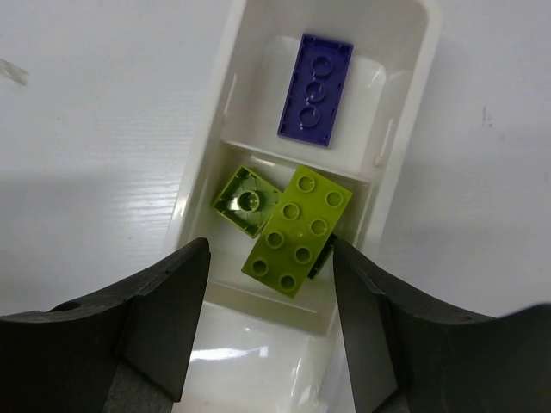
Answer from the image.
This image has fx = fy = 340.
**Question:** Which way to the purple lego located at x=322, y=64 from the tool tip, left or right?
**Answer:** That's right.

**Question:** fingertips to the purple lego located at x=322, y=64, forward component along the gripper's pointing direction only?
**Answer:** 11.6 centimetres forward.

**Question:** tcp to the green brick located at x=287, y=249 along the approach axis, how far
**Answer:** About 1.1 centimetres, forward only.

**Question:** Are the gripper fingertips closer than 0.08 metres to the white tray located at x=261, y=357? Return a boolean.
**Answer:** false

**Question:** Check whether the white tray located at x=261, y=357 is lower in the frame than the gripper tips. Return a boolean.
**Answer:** True.

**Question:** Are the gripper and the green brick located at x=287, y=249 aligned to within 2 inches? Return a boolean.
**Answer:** true

